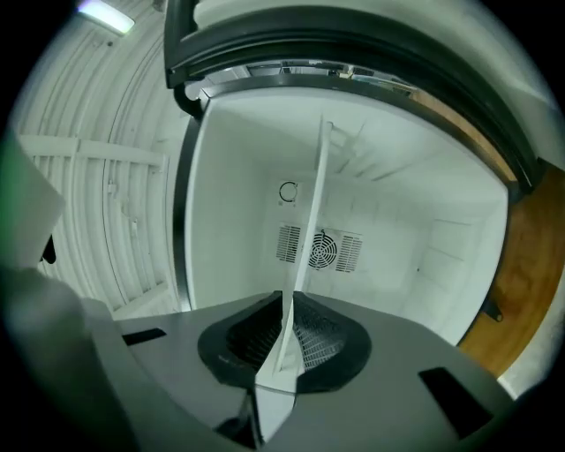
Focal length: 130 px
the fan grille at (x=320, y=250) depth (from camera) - 30 centimeters
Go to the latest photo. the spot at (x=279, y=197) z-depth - 30 centimeters
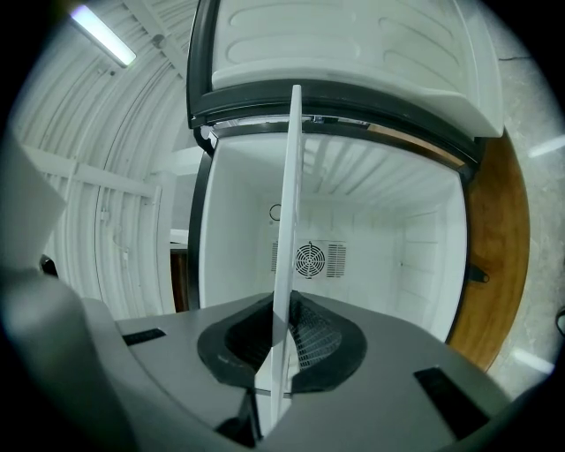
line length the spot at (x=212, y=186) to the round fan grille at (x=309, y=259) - 28 centimeters
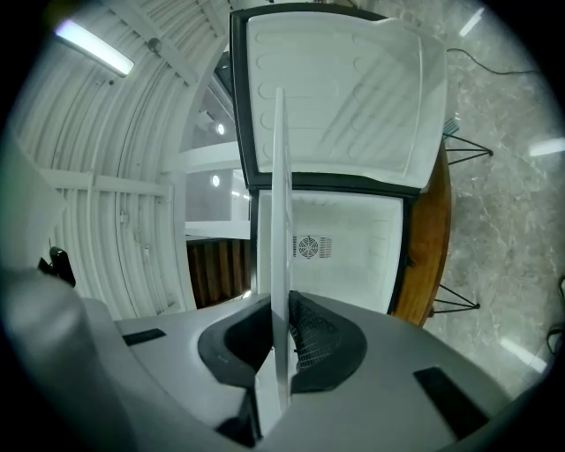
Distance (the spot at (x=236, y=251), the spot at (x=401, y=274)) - 267 centimeters
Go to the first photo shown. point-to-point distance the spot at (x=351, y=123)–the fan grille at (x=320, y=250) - 25 centimeters
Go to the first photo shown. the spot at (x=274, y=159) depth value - 22 centimeters
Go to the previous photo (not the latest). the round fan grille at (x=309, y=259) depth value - 34 centimeters
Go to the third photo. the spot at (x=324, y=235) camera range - 54 centimeters
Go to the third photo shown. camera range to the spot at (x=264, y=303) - 8 centimeters
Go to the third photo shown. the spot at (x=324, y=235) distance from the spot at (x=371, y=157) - 36 centimeters
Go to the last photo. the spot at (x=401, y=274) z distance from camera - 32 centimeters
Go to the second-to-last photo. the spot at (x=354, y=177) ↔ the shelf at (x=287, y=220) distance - 20 centimeters
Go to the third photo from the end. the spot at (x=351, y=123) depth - 10 centimeters
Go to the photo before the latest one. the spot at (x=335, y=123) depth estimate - 14 centimeters
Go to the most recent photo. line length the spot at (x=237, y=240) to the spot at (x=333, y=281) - 238 centimeters
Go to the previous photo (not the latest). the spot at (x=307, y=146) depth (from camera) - 16 centimeters
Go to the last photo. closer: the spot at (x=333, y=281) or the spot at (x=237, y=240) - The spot at (x=333, y=281)
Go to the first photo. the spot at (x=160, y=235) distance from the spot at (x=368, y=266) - 202 centimeters
